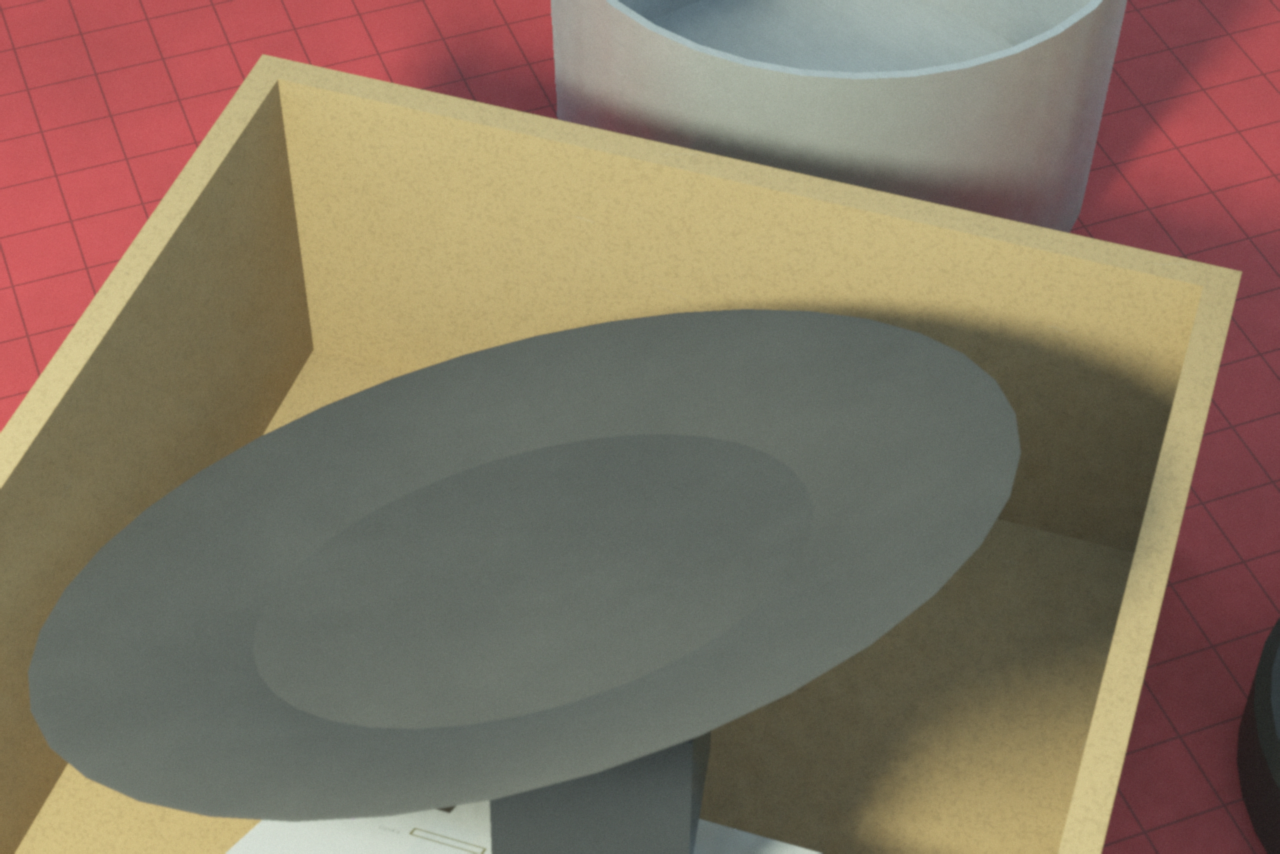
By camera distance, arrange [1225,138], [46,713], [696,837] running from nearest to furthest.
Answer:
1. [46,713]
2. [696,837]
3. [1225,138]

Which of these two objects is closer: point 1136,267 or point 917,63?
point 1136,267

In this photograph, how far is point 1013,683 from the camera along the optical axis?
74.0 cm

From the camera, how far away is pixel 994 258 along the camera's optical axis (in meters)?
0.706

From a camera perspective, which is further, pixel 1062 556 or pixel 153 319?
pixel 1062 556

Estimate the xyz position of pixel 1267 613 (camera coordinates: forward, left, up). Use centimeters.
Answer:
(76.2, -19.4, -5.8)

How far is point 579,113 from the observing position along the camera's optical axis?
841 millimetres

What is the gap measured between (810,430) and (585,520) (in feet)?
0.207

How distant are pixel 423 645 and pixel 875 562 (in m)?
0.113

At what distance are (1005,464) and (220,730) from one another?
0.628 ft

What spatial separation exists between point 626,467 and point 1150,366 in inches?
6.53

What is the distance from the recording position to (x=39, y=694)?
590 millimetres

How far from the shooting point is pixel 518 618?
593 millimetres

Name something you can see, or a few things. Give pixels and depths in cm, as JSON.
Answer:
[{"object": "plate", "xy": [524, 565], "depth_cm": 61.8}]

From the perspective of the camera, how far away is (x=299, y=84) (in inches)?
29.39

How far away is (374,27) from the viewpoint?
3.138ft

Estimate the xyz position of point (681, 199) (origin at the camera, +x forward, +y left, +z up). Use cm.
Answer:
(72.9, -1.2, 6.7)

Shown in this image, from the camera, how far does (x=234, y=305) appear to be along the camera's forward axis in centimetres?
75.7
